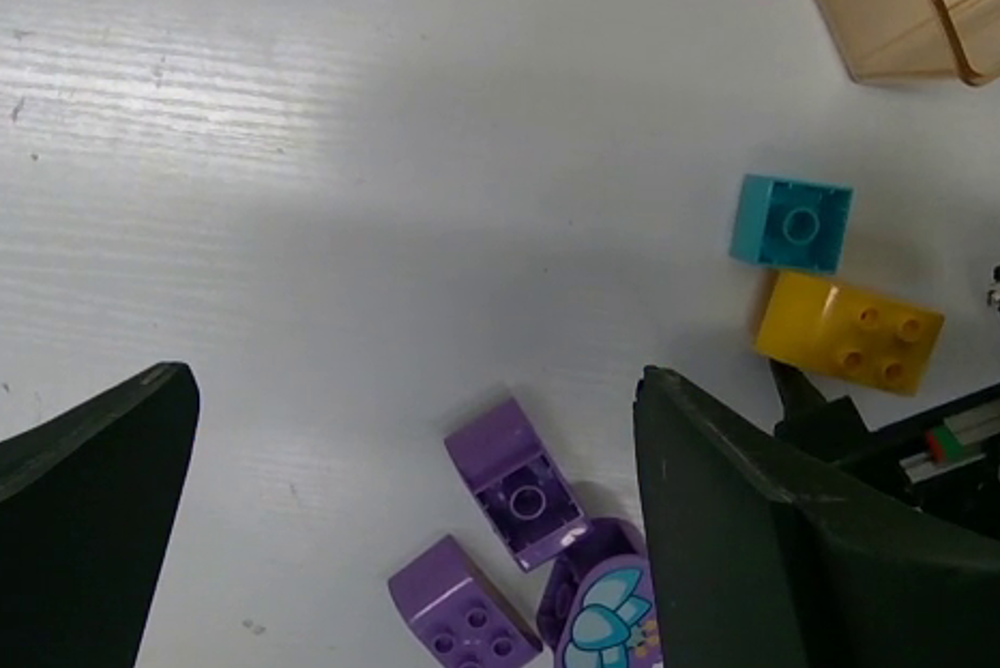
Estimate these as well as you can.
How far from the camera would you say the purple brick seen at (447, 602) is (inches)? 12.3 in
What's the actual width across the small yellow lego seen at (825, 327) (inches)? 1.2 in
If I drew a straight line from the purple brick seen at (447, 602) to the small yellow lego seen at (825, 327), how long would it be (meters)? 0.167 m
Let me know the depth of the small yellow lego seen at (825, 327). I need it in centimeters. 28.8 cm
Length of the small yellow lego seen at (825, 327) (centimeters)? 5.7 cm
